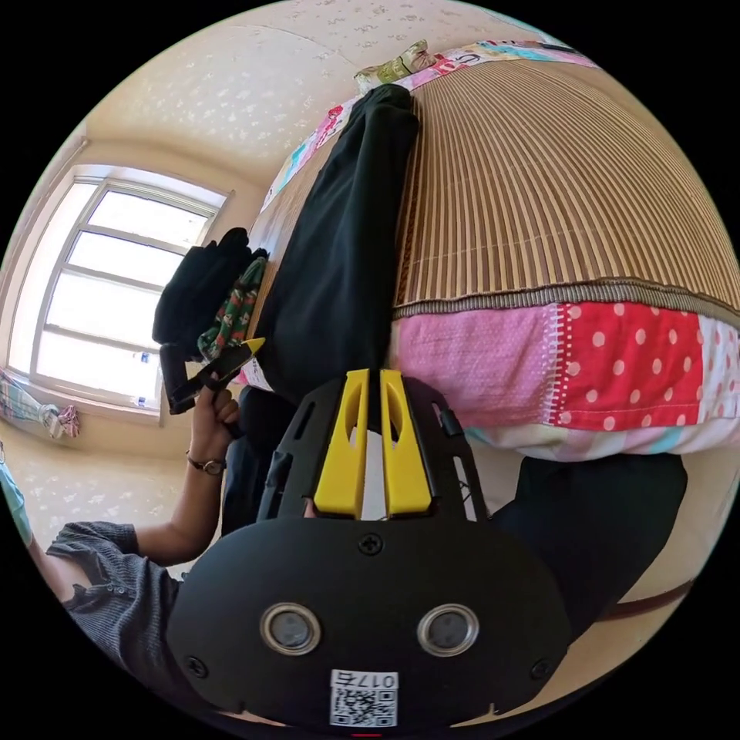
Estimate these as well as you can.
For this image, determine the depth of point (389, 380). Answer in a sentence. Point (389, 380) lies at roughly 11.0 cm from the camera.
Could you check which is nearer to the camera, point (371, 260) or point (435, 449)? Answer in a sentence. Point (371, 260) and point (435, 449) differ in depth, and the closer of them is point (435, 449).
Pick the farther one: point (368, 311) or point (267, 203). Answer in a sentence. Comparing point (368, 311) with point (267, 203), the object at greater depth is point (267, 203).
